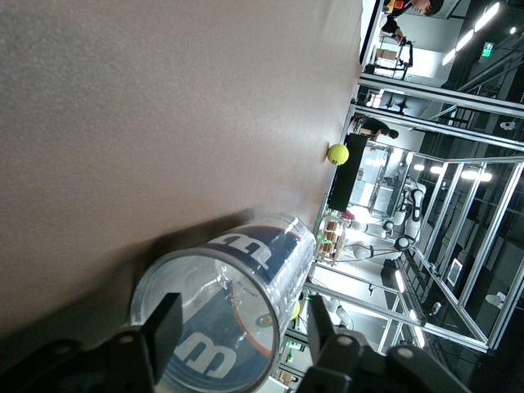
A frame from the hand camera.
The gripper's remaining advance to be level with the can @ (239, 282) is 0.063 metres.
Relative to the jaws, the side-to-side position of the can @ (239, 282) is 0.008 metres to the left.
